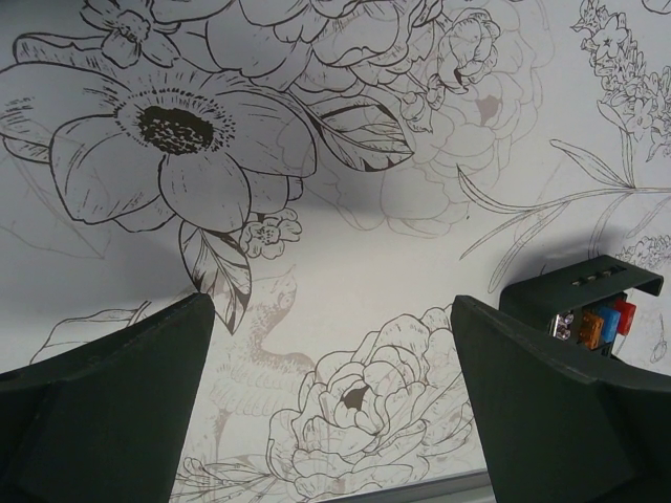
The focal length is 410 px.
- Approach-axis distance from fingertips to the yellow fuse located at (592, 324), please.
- ~2.9 centimeters.
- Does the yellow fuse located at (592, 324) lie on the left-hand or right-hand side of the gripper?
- Right.
